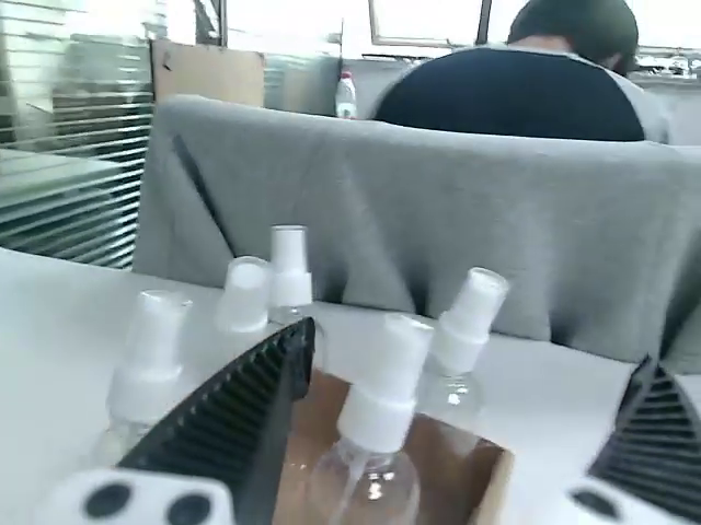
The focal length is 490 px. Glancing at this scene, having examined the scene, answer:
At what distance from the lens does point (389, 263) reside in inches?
18.77

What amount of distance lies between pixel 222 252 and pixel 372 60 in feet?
5.15

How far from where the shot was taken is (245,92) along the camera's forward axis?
1.23 metres

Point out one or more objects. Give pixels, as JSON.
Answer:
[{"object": "bottles", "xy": [378, 410]}]

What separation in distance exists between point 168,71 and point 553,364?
916 mm

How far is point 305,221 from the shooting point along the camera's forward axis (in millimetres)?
488

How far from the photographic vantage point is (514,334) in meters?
0.47

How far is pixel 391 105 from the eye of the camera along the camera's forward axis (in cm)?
69.7

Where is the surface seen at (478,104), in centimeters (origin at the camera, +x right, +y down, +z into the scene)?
(15.1, -20.8, 64.8)

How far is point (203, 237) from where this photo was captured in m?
0.53

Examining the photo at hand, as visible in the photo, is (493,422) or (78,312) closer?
(493,422)

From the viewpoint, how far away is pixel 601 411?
38.8 centimetres

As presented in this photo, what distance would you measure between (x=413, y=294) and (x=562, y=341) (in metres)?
0.15

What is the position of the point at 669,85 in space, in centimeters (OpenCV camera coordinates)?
(119.7, -69.1, 192.7)

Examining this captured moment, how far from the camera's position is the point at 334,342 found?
0.47m
